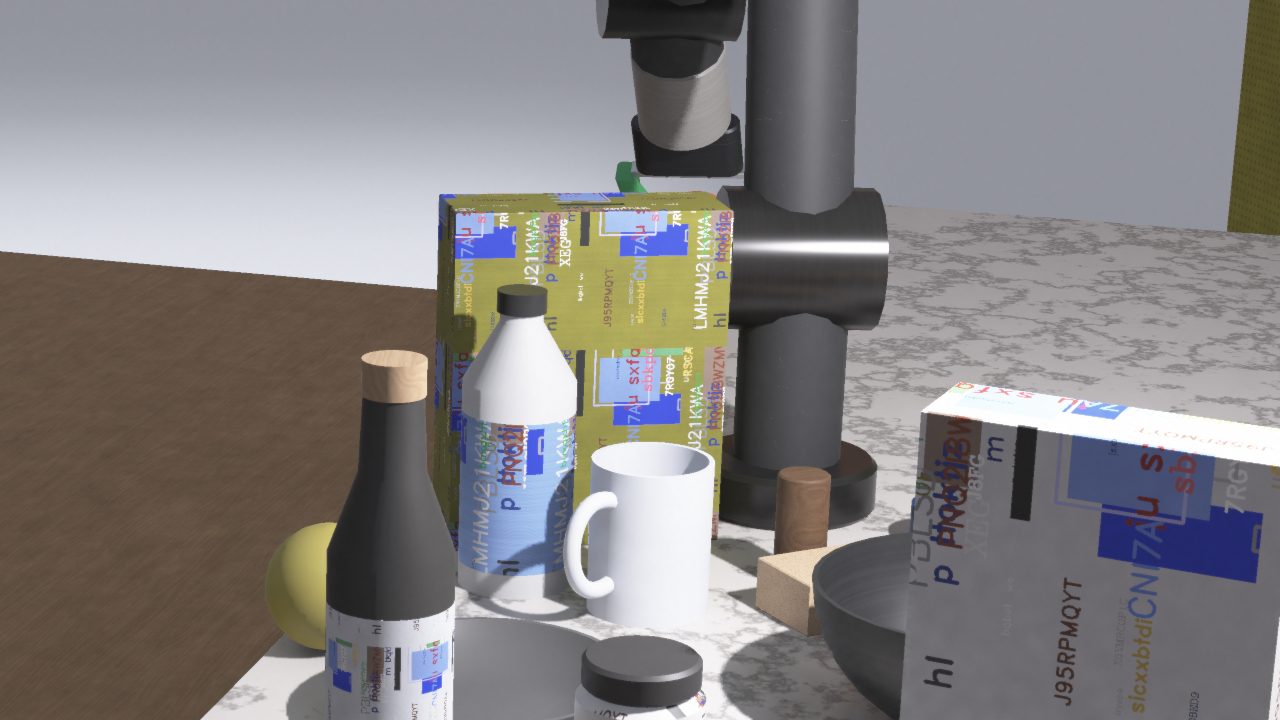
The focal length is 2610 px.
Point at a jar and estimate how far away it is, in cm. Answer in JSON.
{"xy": [640, 680], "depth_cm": 116.3}
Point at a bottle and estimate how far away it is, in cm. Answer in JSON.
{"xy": [516, 455], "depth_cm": 153.8}
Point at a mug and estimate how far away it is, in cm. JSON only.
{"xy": [644, 535], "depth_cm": 150.9}
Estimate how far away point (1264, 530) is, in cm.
110.1
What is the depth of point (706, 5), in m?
1.909
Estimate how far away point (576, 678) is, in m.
1.412
